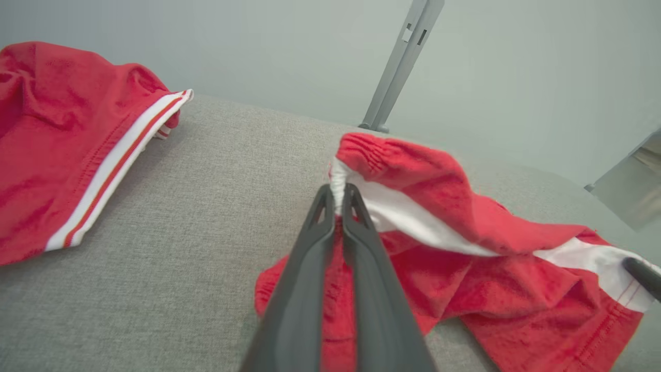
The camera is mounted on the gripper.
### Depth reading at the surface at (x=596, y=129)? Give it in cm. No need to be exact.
72 cm

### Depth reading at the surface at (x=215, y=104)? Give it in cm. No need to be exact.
31 cm

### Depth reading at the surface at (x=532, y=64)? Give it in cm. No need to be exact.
56 cm

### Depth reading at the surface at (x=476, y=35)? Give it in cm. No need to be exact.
51 cm

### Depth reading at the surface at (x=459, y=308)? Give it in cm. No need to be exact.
16 cm

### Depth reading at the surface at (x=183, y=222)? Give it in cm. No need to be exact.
18 cm

